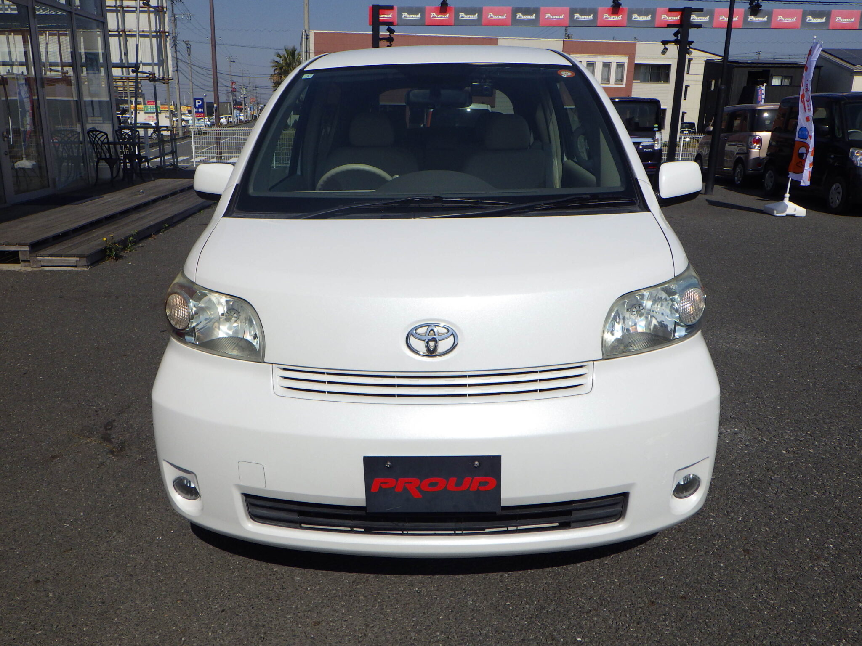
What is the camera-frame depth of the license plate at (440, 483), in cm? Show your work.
Edges: (365, 483), (500, 483)
Real span across the line of sight ~ 33.0 cm
Apparent span = 500 - 365 = 135 px
Focal length ~ 700 px
Depth = focal length * real span / apparent span = 700 * 33.0 / 135 = 171.1 cm
